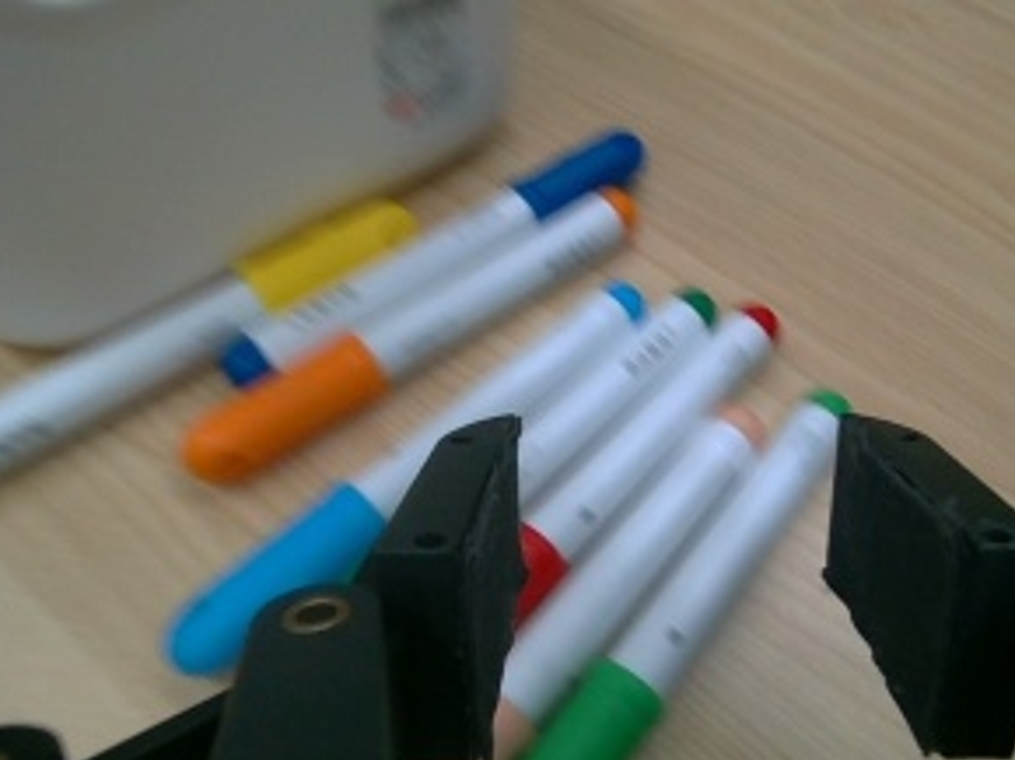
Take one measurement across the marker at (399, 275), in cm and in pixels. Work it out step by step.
Actual size ≈ 13.3 cm
Edges: (224, 371), (643, 144)
Size in pixels = √((643 - 224)² + (371 - 144)²) = 477 px
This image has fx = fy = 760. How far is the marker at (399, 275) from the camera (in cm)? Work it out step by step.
Depth = focal length × actual size / size in pixels = 760 × 13.3 / 477 = 21.2 cm
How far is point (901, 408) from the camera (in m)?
0.207
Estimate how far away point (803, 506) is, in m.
0.190
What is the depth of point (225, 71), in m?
0.154
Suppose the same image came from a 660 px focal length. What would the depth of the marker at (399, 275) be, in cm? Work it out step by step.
Depth = focal length × actual size / size in pixels = 660 × 13.3 / 477 = 18.4 cm
